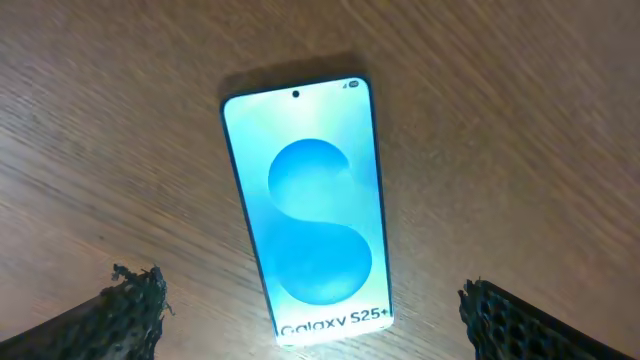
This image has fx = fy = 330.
Q: Identify whichever of the spot at (333, 209) and the spot at (485, 271) lies farther from the camera.
A: the spot at (485, 271)
Q: Quick one: depth of the spot at (54, 314), in millimetres? A rough figure will do.
A: 184 mm.
Q: Find the distance between the spot at (494, 75) and the spot at (333, 209). I need it in millimetres. A rough figure will do.
A: Close to 115 mm.
Q: How far away does the spot at (494, 75) sit from the point where this was shot, in millimetres? A rough figure will do.
A: It's 177 mm away.
Q: I'd like the distance from the camera to the spot at (444, 100). I need it in millimetres. A rough figure will do.
A: Estimated at 178 mm.
Q: Give an estimate of the distance between the spot at (208, 182) and the spot at (54, 314). I need it in millimetres. A rough figure will do.
A: Around 120 mm.
